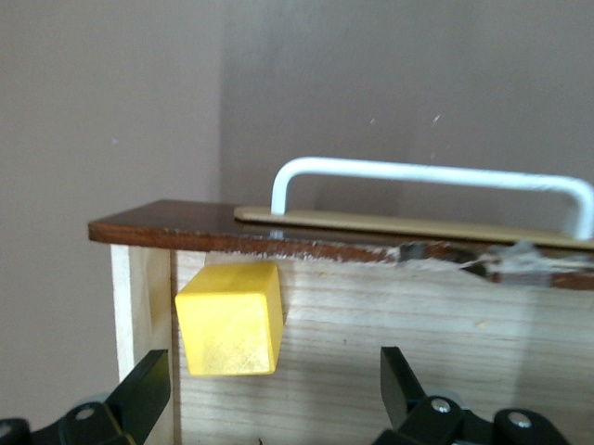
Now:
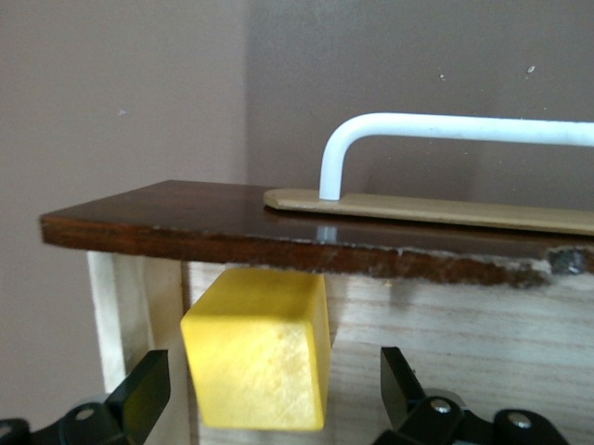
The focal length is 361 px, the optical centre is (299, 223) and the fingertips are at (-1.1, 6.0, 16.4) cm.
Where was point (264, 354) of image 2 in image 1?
[234, 318]
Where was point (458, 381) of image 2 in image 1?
[377, 347]
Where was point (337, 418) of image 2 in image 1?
[289, 380]
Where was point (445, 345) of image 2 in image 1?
[365, 319]
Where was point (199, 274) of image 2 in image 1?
[184, 270]
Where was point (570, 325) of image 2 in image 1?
[448, 302]
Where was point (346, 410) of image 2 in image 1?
[295, 373]
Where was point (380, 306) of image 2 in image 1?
[319, 291]
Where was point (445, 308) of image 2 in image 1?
[364, 292]
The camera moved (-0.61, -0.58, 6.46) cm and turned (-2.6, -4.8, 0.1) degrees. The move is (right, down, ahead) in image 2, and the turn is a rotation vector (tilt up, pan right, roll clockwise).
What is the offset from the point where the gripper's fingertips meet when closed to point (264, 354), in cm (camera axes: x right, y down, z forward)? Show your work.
Same point in image 1: (234, 318)
Lens distortion: small
Without the rotation = (234, 318) rotated by (2.6, 4.8, -0.1) degrees = (266, 300)
Shift in y = 300 - 354 = -54 px
Pixels from centre = 300 - 223 = 77 px
Depth = (focal length × move down - pixels from centre × move ahead) / shift = (361 × (-0.58) - 77 × 6.46) / (-54) = (-209.38 - 497.42) / (-54) = -706.8 / (-54) = 13.1 cm
Right of the camera = (x - centre x) × depth / focal length = (264 - 299) × 13.1 / 361 = -1.3 cm
Down from the camera = (y - centre y) × depth / focal length = (354 - 223) × 13.1 / 361 = 4.8 cm
Offset = (right, down, depth) - fingertips = (-1.3, 4.8, 13.1) - (-1.1, 6.0, 16.4) = (-0.2, -1.2, -3.3) cm
Between the fingers? maybe
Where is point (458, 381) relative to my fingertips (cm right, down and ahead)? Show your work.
Same point in image 1: (377, 347)
Lens distortion: small
Without the rotation = (377, 347) rotated by (2.6, 4.8, -0.1) degrees = (408, 331)
Shift in x = 408 - 458 = -50 px
Pixels from centre = 408 - 299 = 109 px
Depth = (focal length × move right - pixels from centre × move ahead) / shift = (361 × (-0.61) - 109 × 6.46) / (-50) = (-220.21 - 704.14) / (-50) = -924.35 / (-50) = 18.5 cm
Right of the camera ≈ 8.3 cm
Down from the camera ≈ 8.2 cm
Offset = (right, down, depth) - fingertips = (8.3, 8.2, 18.5) - (-1.1, 6.0, 16.4) = (9.4, 2.2, 2.1) cm
Between the fingers? no
